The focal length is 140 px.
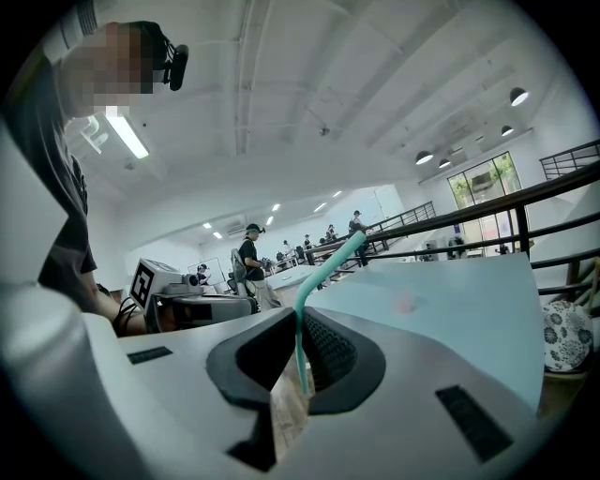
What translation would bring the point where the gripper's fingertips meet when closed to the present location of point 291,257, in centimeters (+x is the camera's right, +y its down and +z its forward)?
(-27.9, 71.7, 564.5)

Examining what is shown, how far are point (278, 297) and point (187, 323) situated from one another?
5.891 feet

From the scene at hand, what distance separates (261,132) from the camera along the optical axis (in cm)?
259.5

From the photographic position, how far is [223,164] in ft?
8.63

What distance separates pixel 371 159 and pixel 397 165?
178.4cm

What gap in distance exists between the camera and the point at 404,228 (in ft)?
3.31

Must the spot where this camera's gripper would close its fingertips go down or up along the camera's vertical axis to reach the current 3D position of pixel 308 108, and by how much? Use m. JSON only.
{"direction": "up", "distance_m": 2.725}

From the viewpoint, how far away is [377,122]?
306.5 centimetres

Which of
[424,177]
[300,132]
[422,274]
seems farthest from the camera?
[424,177]

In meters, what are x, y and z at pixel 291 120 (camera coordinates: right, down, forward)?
(-0.151, -2.585, 2.553)

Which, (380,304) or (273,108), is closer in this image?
(380,304)

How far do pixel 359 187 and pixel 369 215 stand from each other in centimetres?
176.8

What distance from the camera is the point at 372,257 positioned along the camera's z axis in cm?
144.6

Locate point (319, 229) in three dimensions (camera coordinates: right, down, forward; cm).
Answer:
(91.3, -40.7, 602.6)

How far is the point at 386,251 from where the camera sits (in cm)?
401.2

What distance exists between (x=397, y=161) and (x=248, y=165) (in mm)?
6101

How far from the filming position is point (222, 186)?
8.499ft

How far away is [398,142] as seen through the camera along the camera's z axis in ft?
12.96

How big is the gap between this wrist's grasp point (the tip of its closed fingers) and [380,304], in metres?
0.73

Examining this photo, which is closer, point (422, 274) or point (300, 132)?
point (422, 274)

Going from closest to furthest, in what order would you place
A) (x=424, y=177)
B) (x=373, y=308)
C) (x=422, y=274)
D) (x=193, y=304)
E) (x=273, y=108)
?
(x=193, y=304), (x=373, y=308), (x=422, y=274), (x=273, y=108), (x=424, y=177)

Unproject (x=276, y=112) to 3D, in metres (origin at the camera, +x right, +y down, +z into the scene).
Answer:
(-0.433, -2.486, 2.227)

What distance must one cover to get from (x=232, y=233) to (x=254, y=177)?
3.19m

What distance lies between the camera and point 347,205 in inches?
223.05

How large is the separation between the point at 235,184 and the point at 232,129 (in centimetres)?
106.6

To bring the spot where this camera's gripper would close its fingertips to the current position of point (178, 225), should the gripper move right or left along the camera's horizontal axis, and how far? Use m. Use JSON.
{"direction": "left", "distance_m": 2.233}
